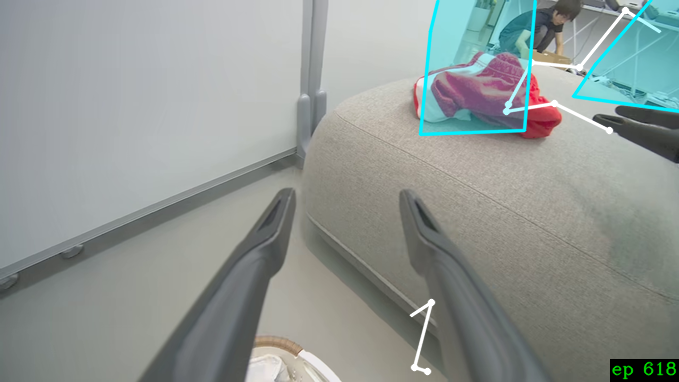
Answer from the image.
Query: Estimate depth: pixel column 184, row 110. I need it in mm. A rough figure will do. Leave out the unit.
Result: 485
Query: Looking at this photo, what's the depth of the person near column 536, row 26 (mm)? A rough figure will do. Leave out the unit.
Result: 2199
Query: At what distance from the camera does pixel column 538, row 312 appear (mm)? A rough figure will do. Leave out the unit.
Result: 274
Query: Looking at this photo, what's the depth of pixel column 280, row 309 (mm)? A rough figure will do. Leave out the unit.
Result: 479
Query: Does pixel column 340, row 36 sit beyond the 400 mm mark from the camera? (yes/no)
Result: Yes.
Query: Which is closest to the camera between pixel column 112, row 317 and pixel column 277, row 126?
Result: pixel column 112, row 317
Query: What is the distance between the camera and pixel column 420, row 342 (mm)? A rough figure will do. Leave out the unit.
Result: 471
